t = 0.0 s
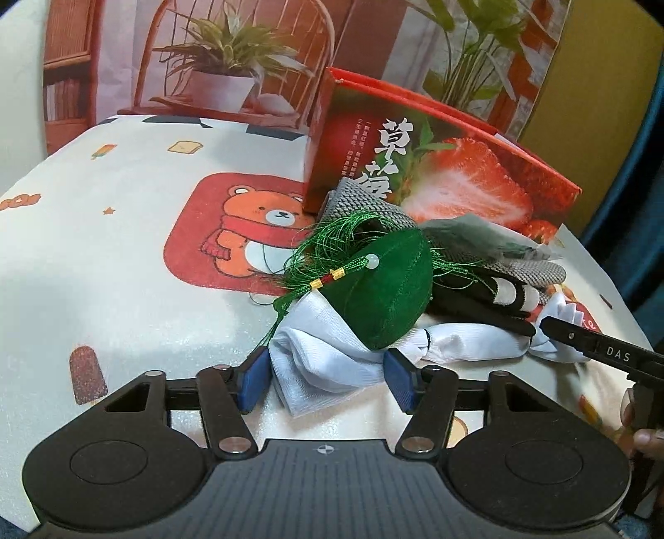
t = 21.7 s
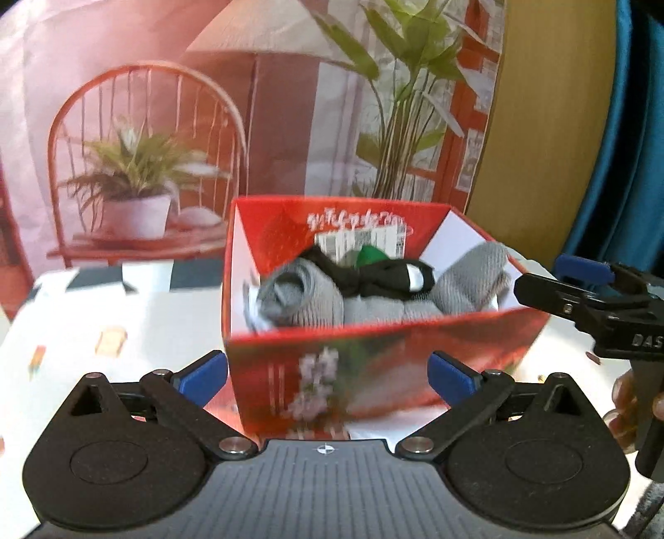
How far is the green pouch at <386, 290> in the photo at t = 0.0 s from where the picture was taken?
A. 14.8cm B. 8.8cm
A
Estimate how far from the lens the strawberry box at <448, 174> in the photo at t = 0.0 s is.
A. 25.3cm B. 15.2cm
A
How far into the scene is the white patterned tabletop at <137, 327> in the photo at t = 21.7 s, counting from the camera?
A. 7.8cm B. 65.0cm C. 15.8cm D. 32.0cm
D
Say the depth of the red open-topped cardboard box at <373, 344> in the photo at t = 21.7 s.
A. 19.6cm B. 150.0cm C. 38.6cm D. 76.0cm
A
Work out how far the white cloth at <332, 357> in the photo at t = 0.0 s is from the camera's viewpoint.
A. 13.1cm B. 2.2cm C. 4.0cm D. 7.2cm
A
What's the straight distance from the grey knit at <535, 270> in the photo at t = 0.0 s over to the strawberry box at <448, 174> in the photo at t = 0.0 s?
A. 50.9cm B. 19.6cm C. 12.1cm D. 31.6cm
C
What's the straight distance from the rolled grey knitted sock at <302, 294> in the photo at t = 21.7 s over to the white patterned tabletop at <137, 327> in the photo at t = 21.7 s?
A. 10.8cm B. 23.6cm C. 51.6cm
B
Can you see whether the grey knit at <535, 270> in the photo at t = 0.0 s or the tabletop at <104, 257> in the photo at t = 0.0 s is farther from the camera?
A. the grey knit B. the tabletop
A
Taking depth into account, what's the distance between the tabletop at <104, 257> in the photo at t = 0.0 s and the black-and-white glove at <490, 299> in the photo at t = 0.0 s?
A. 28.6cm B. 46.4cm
A
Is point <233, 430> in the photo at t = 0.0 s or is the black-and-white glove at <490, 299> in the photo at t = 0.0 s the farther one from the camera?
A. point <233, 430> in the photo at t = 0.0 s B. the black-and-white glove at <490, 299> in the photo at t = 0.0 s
B
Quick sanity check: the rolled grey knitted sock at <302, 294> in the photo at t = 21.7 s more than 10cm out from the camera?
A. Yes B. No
A
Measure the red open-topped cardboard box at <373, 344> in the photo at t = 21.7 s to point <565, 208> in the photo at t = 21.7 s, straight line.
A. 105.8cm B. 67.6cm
B
